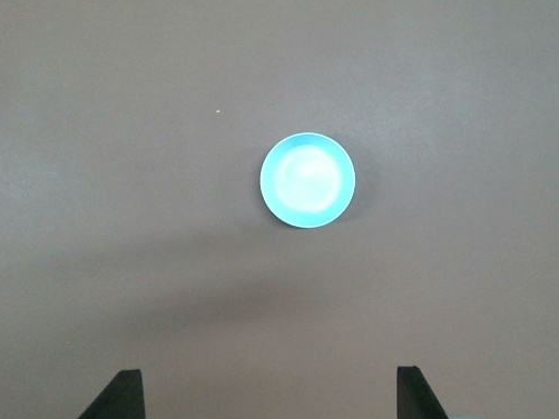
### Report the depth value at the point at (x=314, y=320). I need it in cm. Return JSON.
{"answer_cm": 60.5}

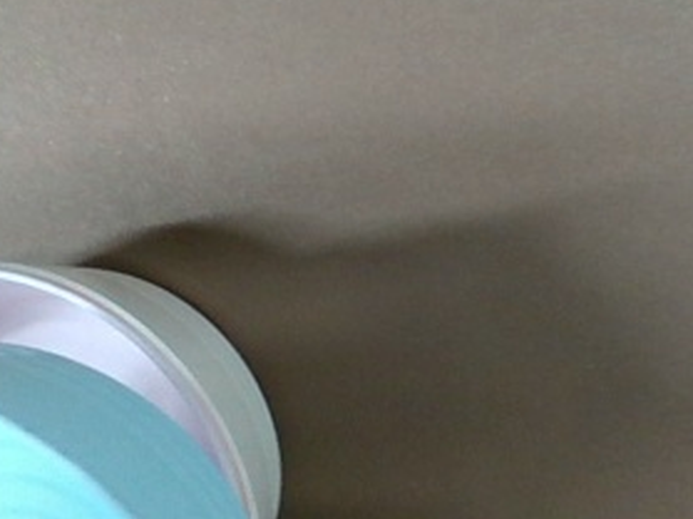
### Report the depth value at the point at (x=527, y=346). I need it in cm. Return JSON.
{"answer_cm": 22.0}

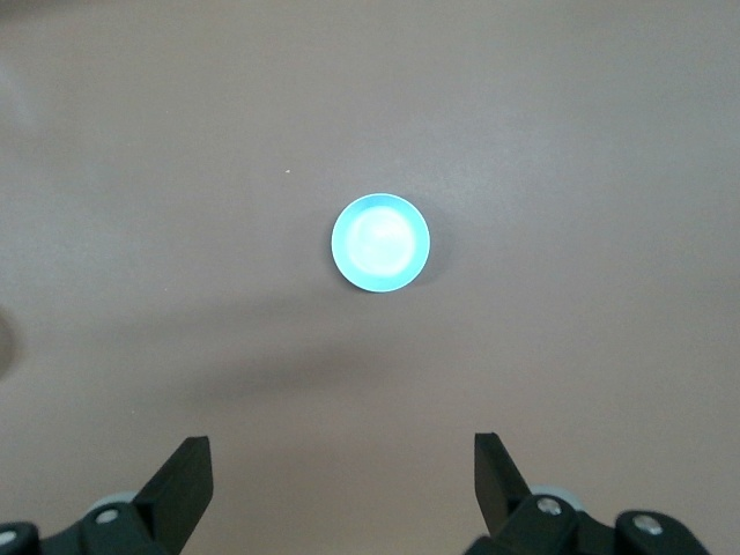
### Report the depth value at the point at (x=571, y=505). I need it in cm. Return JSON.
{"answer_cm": 10.6}

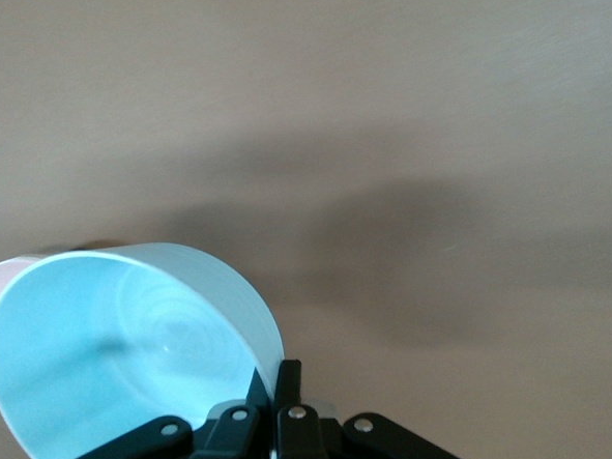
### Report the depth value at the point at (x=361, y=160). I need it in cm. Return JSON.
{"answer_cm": 26.5}

